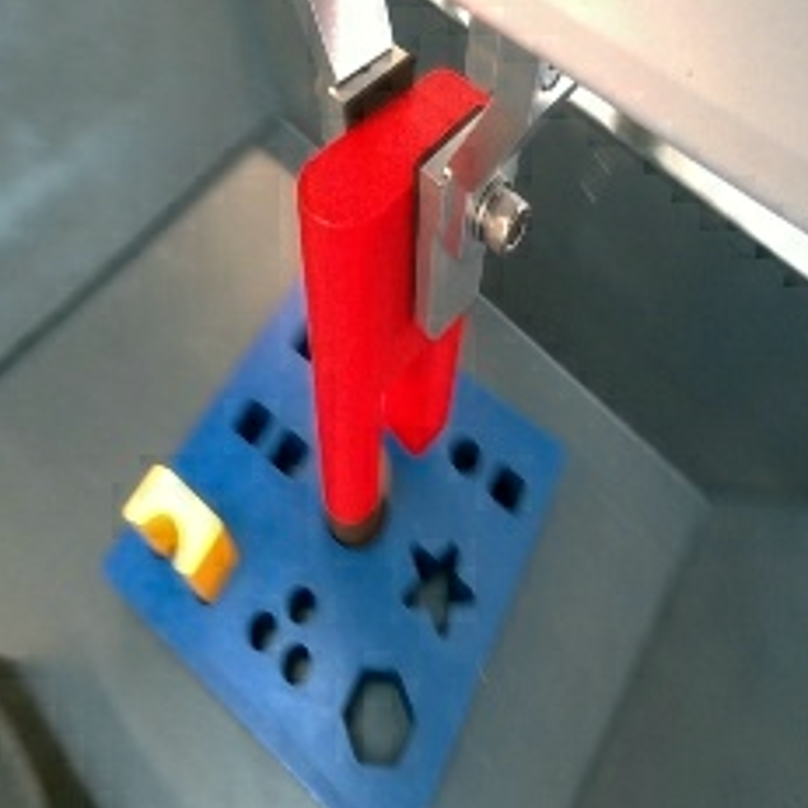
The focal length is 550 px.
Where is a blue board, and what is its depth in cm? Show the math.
Position in the image: (362, 666)
Edge pixels: (182, 445), (488, 655)
Apparent size = sqrt((488 - 182)**2 + (655 - 445)**2) = 371 px
True size ~ 22.9 cm
Distance = focal length * true size / apparent size = 550 * 22.9 / 371 = 33.9 cm
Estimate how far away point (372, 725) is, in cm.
35.8
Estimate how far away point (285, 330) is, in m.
0.420
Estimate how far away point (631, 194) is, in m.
0.380
